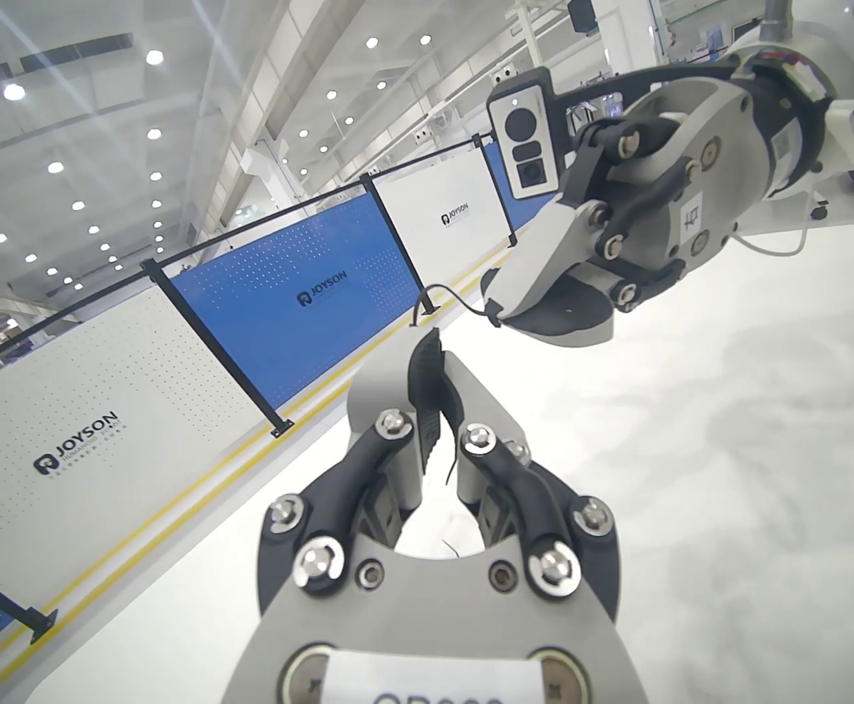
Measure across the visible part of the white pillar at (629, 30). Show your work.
Physical size ≈ 58.1 cm
Endpoints: (602, 38), (656, 24)
Size in the image = √((656 - 602)² + (38 - 24)²) = 56 px
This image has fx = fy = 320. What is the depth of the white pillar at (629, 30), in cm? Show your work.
Distance from the camera = focal length × physical size / size in the image = 320 × 58.1 / 56 = 332.0 cm
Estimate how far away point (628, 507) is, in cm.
20.7
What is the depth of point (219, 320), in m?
1.782
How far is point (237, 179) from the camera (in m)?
4.626
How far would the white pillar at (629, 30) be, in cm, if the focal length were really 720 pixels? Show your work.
Distance from the camera = focal length × physical size / size in the image = 720 × 58.1 / 56 = 747.0 cm
